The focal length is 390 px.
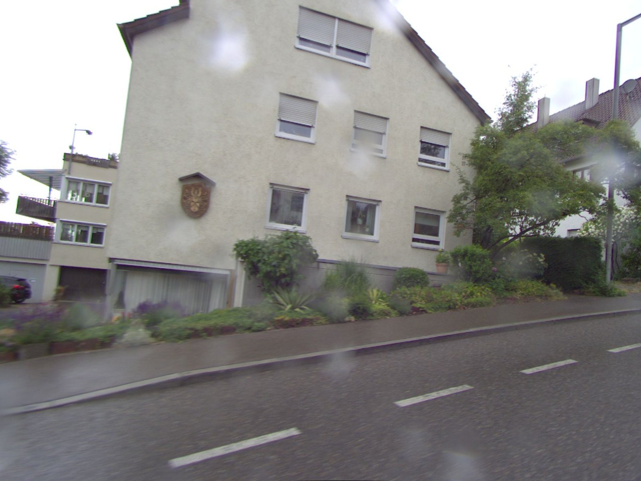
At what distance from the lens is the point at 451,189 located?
43.3ft

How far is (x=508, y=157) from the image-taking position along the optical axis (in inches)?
391

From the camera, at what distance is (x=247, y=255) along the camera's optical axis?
26.9ft

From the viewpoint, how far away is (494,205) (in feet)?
34.1

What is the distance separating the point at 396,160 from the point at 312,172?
2.88m

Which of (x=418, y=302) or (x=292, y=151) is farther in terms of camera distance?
(x=292, y=151)

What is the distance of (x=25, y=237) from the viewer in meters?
25.5

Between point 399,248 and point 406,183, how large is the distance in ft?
6.74

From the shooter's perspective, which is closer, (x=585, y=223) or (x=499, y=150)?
(x=499, y=150)

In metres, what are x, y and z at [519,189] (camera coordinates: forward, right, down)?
(9.70, 5.01, -1.24)

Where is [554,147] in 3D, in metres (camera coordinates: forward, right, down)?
(9.98, 6.10, -2.34)

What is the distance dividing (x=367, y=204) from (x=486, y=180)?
3.87 m

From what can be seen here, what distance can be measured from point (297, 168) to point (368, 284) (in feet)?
16.5

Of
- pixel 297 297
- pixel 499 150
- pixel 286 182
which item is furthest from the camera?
pixel 286 182

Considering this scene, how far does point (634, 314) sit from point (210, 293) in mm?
10371

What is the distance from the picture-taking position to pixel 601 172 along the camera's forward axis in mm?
11292

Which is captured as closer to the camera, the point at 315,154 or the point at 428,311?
the point at 428,311

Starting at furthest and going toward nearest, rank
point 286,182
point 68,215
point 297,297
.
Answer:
1. point 68,215
2. point 286,182
3. point 297,297

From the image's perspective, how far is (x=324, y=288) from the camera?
797cm

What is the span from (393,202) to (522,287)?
182 inches

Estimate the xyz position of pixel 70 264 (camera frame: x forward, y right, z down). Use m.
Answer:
(26.49, -16.12, 1.49)

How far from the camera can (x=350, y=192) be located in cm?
1235

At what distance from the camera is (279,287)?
24.3 feet
